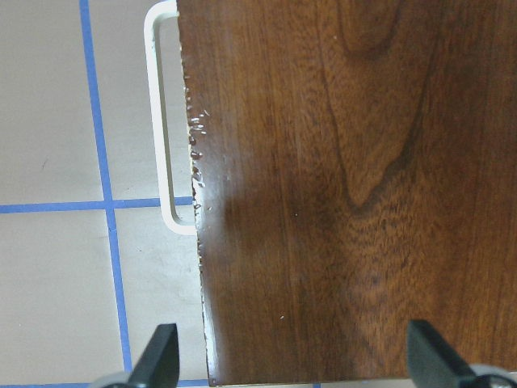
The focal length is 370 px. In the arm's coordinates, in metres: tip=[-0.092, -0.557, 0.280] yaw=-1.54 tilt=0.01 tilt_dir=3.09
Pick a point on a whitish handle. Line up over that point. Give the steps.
Whitish handle: pixel (157, 121)
Going straight down, the gripper lands at: (281, 274)
Offset right in the picture ≈ -0.086 m
Offset up in the picture ≈ 0.098 m
Picture right, in the arm's axes = (cos(yaw), sin(yaw)) = (cos(-1.54), sin(-1.54)) = (0.031, -1.000)
Picture up, in the arm's axes = (-sin(yaw), cos(yaw)) = (1.000, 0.031)
Move = offset right × picture right + offset up × picture up = -0.086 × (0.031, -1.000) + 0.098 × (1.000, 0.031) = (0.095, 0.089) m
New position = tip + move = (-0.092, -0.557) + (0.095, 0.089) = (0.003, -0.468) m
Distance to move = √(0.095² + 0.089²) = 0.130 m
Lined up before moving (within 0.02 m)? 0.130 ≥ 0.02, so no
